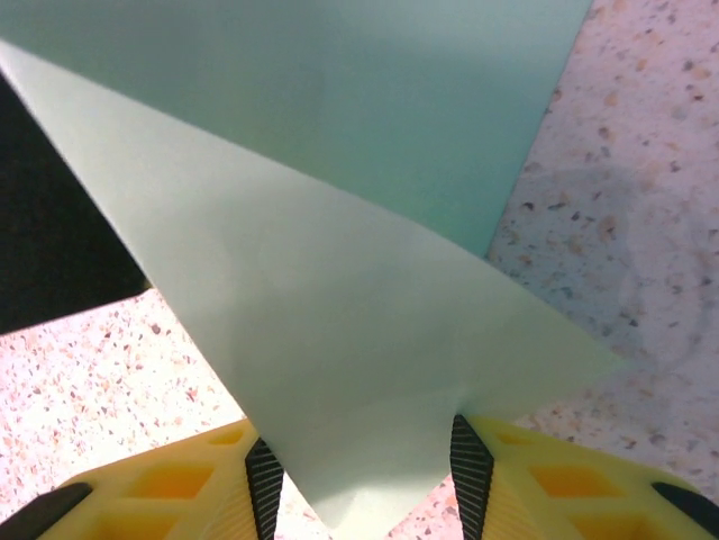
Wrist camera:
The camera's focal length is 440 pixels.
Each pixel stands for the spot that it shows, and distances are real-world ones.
distance the spot at (240, 438) to the spot at (604, 280)	8.0 cm
the spot at (561, 293) depth estimate	9.7 cm
estimated depth of the spot at (230, 253)	6.6 cm
depth to the spot at (167, 447)	7.5 cm
the spot at (240, 438) z-depth	7.9 cm
depth to the spot at (248, 444)	7.5 cm
sensor-to-spot at (675, 64) distance	8.5 cm
the spot at (604, 280) z-depth	9.3 cm
